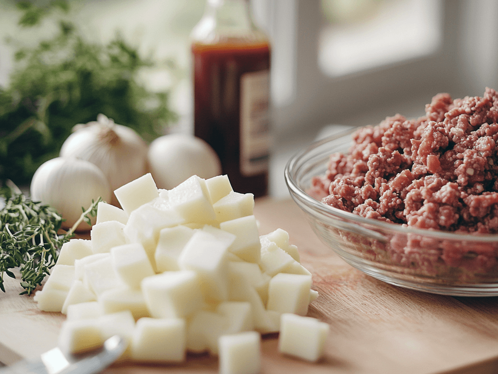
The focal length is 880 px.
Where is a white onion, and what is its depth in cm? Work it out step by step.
Location: (109, 150)
Edges: (72, 132), (146, 168)
Apparent size = sqrt((146 - 72)^2 + (168 - 132)^2) = 82 px
True size: about 5.7 cm
Depth = focal length * true size / apparent size = 880 * 5.7 / 82 = 61.2 cm
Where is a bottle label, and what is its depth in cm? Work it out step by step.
Location: (255, 122)
Edges: (252, 175), (256, 71)
Apparent size = sqrt((256 - 252)^2 + (175 - 71)^2) = 104 px
True size: about 7.8 cm
Depth = focal length * true size / apparent size = 880 * 7.8 / 104 = 66.0 cm
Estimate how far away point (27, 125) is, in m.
0.648
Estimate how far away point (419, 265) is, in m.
0.471
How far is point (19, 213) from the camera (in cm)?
54.1
